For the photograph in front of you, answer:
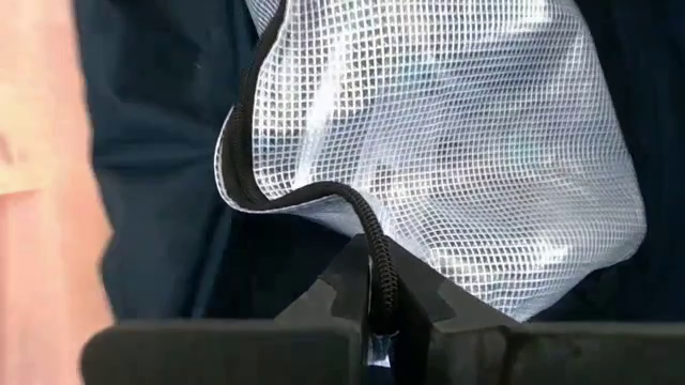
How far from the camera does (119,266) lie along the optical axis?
0.151 meters

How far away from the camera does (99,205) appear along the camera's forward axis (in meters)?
0.157

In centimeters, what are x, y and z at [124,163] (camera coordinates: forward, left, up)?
(15.5, 9.7, 1.3)

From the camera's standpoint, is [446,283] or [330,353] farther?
[446,283]

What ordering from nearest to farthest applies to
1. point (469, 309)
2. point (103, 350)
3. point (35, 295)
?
point (103, 350) < point (469, 309) < point (35, 295)

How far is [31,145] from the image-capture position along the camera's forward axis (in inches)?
6.07

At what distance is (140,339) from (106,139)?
0.503 feet

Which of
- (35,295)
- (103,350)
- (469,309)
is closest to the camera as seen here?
(103,350)

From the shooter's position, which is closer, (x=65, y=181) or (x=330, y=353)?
(x=330, y=353)

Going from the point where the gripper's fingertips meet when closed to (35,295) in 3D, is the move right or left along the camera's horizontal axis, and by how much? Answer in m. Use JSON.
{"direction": "left", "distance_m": 0.138}

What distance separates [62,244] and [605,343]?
0.188 m

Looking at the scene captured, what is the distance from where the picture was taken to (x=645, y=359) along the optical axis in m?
0.036

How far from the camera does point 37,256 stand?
5.75 inches

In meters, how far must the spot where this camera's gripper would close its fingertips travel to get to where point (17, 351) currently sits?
0.149

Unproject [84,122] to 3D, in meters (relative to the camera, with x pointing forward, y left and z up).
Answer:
(0.163, 0.122, 0.033)

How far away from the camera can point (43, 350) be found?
0.140m

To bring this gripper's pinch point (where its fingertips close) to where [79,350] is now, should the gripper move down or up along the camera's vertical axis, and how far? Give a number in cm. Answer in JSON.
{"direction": "down", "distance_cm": 4.7}

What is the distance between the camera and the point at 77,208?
0.154 metres

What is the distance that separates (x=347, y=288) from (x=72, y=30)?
0.194 meters

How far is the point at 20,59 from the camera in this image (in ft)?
0.528

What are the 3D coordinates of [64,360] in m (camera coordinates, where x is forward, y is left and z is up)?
(0.141, 0.114, -0.069)

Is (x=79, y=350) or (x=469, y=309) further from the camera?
(x=79, y=350)

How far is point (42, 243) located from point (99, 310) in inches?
1.48

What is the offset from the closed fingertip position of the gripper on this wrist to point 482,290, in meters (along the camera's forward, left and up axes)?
(0.021, -0.042, -0.018)

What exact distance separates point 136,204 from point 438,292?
13.9 centimetres

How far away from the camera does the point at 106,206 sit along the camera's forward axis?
15.6 cm

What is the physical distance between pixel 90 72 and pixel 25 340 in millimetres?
116
